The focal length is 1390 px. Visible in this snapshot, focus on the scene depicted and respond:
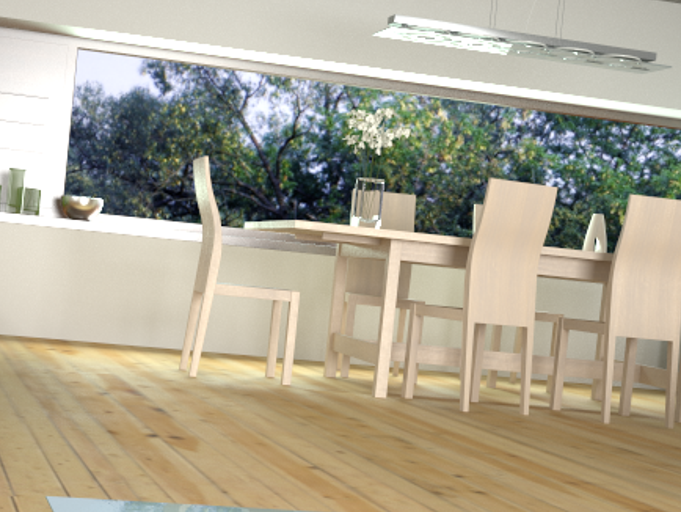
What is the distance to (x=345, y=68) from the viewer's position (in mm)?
8549

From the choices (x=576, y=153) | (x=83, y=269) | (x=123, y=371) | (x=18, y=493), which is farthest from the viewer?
(x=576, y=153)

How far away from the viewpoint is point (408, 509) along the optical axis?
335cm

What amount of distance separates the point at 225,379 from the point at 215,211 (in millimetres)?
779

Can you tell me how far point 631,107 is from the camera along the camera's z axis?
9.14m

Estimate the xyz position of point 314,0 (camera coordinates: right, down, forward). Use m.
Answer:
(-0.16, -1.51, 8.31)

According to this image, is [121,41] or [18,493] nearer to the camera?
[18,493]

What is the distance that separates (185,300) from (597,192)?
117 inches

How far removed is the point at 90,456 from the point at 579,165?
621 centimetres

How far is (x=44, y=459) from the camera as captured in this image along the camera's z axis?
3.50m

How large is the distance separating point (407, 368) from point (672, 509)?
8.81 feet

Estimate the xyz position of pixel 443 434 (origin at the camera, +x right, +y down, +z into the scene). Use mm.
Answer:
(372, 649, 5086)

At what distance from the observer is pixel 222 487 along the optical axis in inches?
132

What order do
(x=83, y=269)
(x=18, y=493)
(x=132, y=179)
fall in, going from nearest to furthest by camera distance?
(x=18, y=493)
(x=83, y=269)
(x=132, y=179)

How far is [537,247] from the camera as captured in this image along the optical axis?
20.5 feet

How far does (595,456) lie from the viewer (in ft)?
16.1

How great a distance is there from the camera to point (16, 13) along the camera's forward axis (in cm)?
778

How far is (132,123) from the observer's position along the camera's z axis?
8422 millimetres

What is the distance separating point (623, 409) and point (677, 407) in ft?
0.80

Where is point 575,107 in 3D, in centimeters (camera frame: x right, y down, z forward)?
(153, -97, 927)

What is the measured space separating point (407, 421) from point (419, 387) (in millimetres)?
1792

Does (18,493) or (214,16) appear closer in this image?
(18,493)

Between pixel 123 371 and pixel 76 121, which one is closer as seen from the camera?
pixel 123 371
